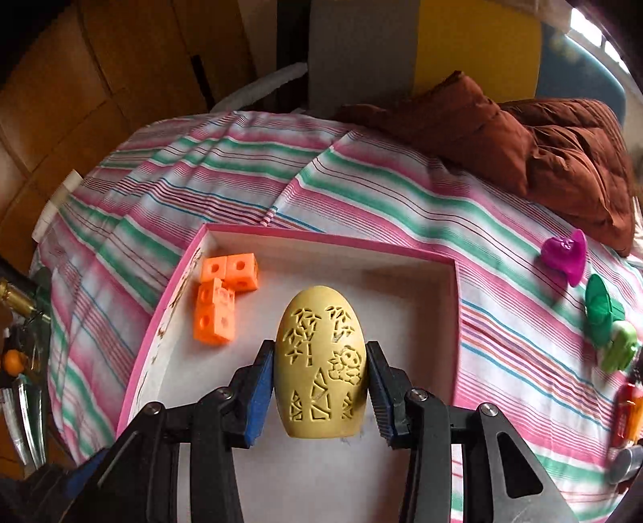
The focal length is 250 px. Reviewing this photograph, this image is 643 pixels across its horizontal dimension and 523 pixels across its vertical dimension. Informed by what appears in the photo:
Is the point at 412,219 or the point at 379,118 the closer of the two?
the point at 412,219

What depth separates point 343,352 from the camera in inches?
3.98

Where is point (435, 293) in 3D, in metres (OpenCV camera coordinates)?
(0.077, 0.008, 0.153)

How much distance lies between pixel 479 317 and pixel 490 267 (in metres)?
0.050

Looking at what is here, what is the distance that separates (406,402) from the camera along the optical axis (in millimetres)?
75

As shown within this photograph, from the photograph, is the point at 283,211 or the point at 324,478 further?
the point at 283,211

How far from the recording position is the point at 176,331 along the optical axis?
16.0 centimetres

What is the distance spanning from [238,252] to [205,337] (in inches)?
2.82

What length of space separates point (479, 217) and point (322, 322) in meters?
0.183

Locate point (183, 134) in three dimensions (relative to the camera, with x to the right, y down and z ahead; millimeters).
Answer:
(-267, -289, 367)

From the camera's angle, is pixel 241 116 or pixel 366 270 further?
pixel 241 116

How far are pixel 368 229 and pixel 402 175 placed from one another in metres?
0.086

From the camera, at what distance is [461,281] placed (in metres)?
0.163

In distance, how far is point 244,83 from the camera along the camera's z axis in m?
0.922

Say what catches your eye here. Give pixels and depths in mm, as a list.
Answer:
- orange linked cubes [221, 302]: 153 mm
- carved yellow plastic egg [322, 362]: 98 mm
- pink-rimmed white tray [330, 246]: 162 mm

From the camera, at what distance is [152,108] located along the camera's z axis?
0.606 m

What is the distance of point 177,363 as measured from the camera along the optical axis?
0.152 meters

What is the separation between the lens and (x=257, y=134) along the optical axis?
30.5 cm
